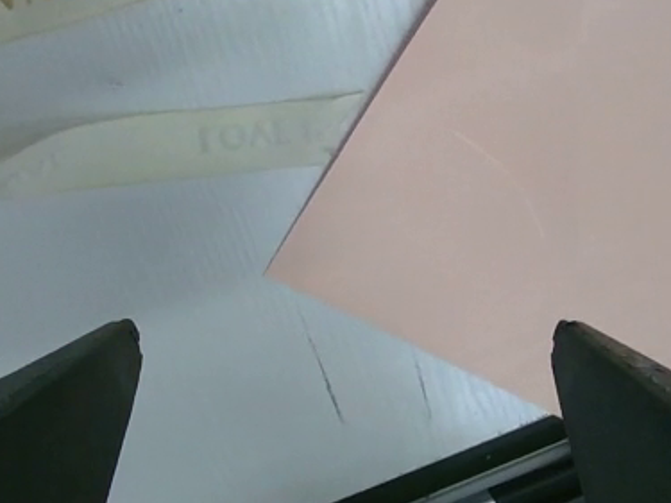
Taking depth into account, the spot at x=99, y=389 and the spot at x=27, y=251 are 150 mm apart.
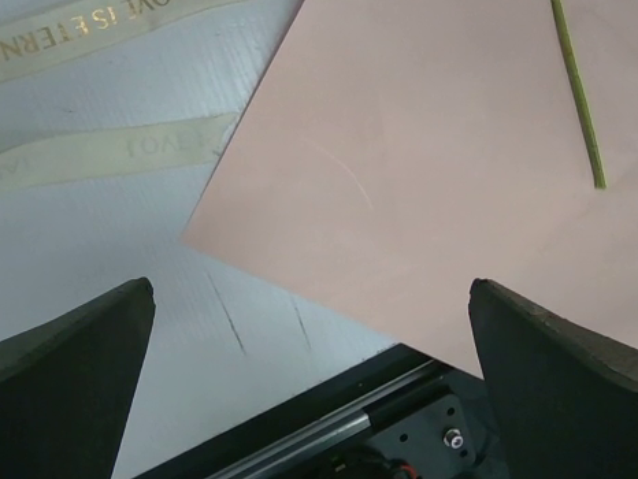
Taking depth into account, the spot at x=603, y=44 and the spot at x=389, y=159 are 183 mm apart.
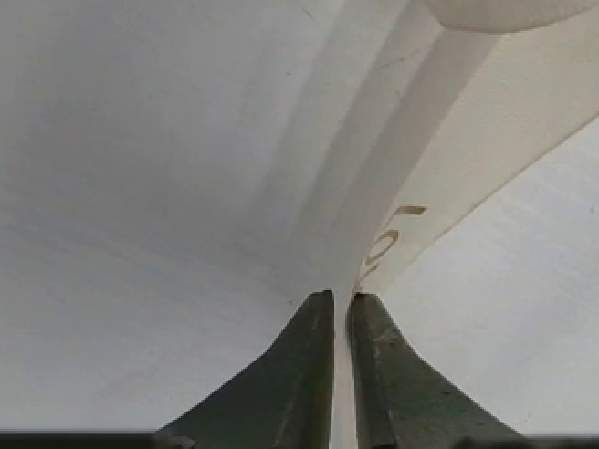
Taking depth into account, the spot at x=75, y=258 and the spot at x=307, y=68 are 66 mm apart.
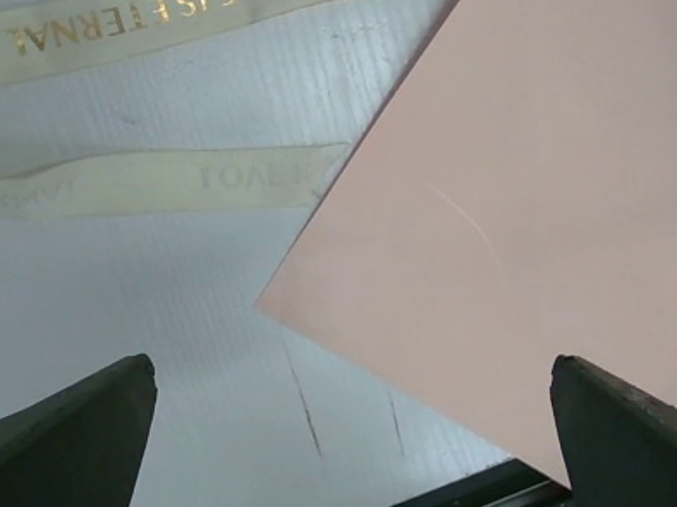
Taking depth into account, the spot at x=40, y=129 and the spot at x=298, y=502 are 203 mm apart.
